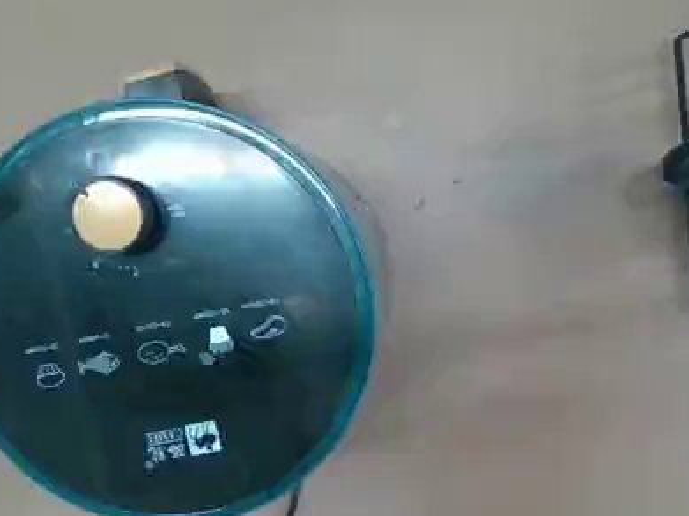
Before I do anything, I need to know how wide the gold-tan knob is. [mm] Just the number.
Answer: 33
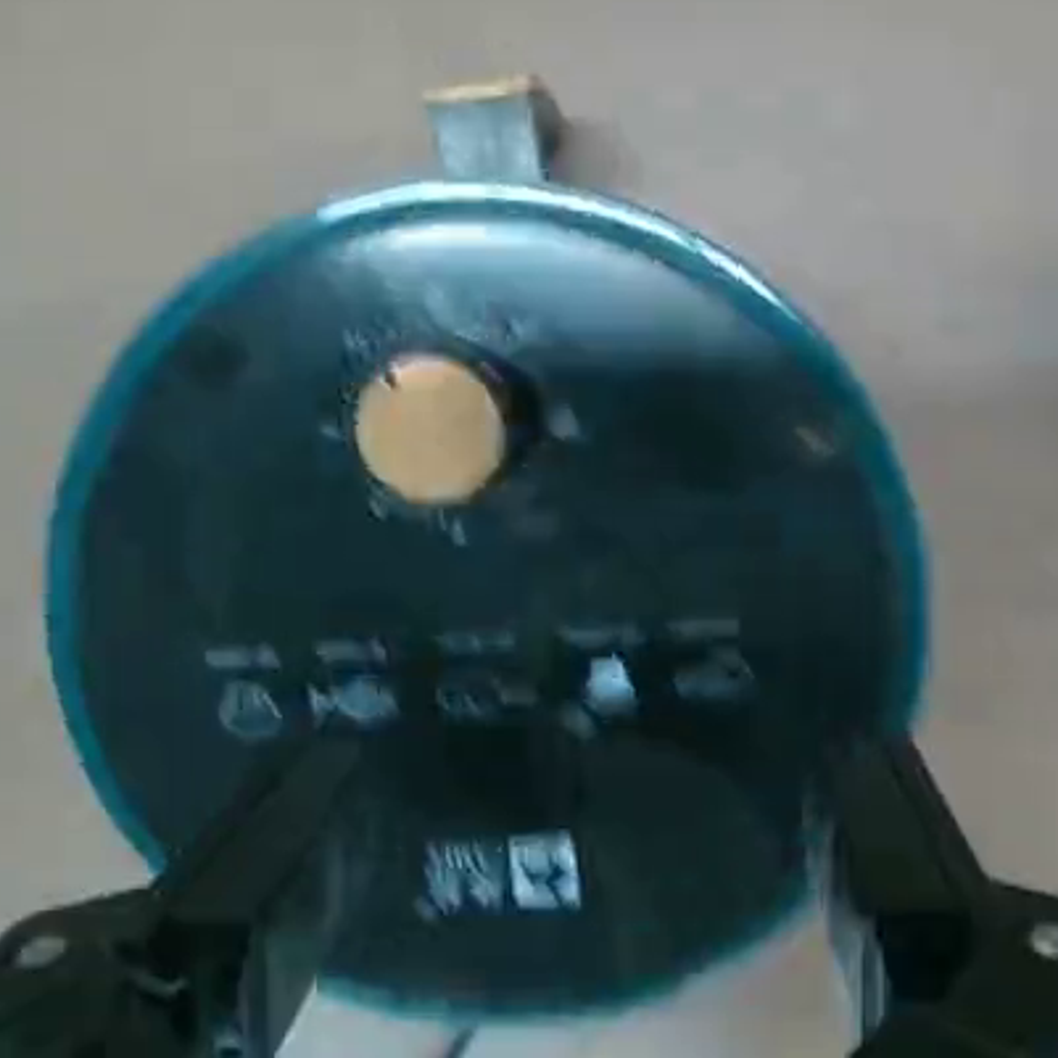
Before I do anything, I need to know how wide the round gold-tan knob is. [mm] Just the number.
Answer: 31
